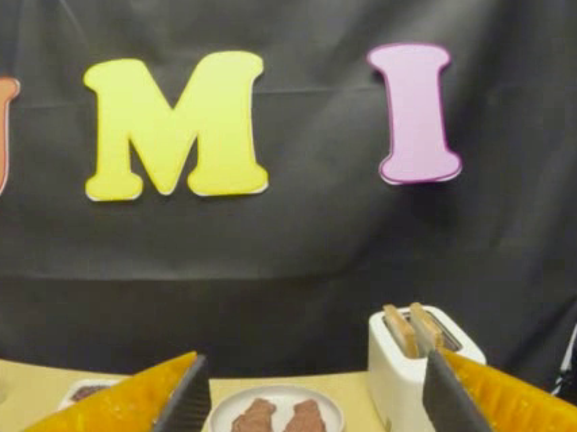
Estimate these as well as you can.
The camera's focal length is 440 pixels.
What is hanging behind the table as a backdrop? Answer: A black sheet or curtain
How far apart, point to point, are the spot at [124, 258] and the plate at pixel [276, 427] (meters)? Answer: Approximately 0.462 m.
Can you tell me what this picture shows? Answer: A gripper with orange-yellow fingers reaches toward a table holding a white toaster with bread-like slices in it and a plate with two brown pieces of food, in front of a black backdrop with colorful letters.
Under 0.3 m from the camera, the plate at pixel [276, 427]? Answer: no
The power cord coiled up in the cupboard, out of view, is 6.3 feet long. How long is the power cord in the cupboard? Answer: 6.3 feet
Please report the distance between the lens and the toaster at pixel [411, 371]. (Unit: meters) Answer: I'd say 0.482 m.
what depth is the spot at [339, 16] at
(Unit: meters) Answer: 0.790 m or so.
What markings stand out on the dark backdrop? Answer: Big, colorful capital letters
